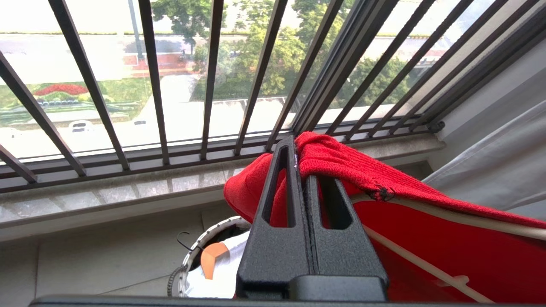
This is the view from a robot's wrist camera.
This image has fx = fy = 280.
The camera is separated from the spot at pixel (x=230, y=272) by 868 millimeters.
